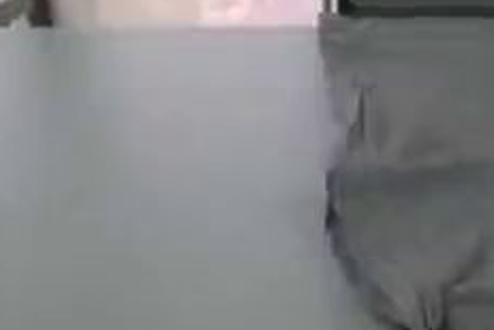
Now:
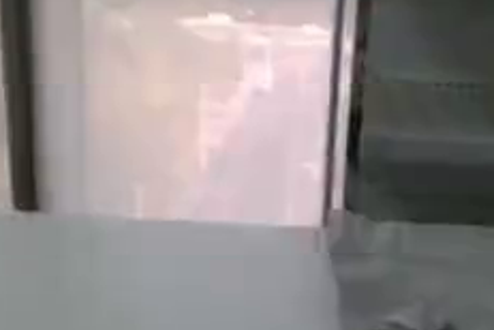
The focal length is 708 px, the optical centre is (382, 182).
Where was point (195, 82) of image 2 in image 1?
out of view
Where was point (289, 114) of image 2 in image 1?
out of view
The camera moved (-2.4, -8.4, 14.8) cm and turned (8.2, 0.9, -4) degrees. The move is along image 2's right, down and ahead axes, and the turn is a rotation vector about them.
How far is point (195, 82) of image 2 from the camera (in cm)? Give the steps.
In image 1: out of view, so can't triangulate
Depth ≈ 157.2 cm
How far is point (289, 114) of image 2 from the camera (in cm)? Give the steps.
In image 1: out of view, so can't triangulate
Depth ≈ 159.3 cm
